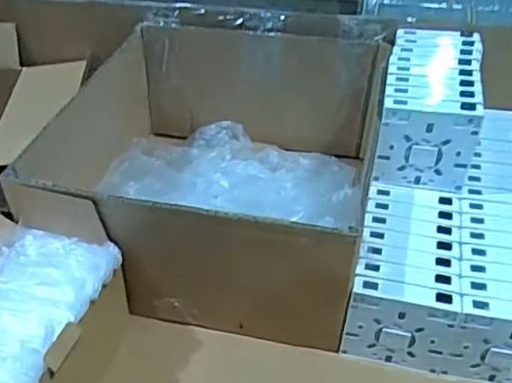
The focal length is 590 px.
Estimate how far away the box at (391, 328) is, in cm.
50.8
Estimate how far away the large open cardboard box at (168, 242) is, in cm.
62.5
